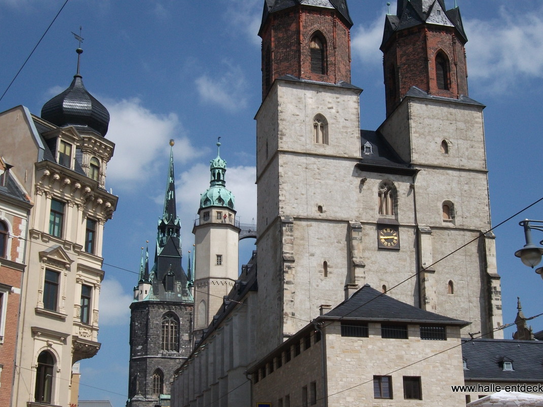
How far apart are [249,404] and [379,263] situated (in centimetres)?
1137

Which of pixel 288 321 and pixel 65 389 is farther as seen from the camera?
pixel 288 321

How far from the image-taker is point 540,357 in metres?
37.0

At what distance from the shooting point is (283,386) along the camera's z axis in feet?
117

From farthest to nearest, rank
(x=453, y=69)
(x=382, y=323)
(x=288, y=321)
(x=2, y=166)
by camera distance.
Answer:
(x=453, y=69), (x=288, y=321), (x=382, y=323), (x=2, y=166)

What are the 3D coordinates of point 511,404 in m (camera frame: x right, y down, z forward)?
(7.11, 5.94, 24.55)

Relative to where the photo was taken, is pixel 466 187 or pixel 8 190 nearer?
pixel 8 190

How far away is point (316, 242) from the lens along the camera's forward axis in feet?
142

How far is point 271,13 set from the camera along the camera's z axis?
48222 mm

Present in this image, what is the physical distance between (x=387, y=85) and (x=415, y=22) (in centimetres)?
420

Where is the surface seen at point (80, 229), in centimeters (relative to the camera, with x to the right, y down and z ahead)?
(-639, 86, 2787)

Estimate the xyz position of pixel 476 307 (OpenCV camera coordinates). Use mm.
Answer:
(10824, 5506, 43918)

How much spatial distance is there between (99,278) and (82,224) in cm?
197

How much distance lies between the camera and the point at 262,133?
48164 millimetres

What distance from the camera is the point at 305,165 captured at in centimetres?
4442

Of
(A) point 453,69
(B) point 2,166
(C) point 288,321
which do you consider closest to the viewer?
(B) point 2,166

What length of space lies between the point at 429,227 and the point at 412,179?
285 cm

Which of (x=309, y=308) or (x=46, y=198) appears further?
(x=309, y=308)

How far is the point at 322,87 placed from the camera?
45972 mm

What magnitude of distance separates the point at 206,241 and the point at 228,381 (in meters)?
30.4

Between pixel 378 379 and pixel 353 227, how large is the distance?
13654 mm

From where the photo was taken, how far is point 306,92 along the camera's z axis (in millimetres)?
45795

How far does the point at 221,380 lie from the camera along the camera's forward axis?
5263 cm
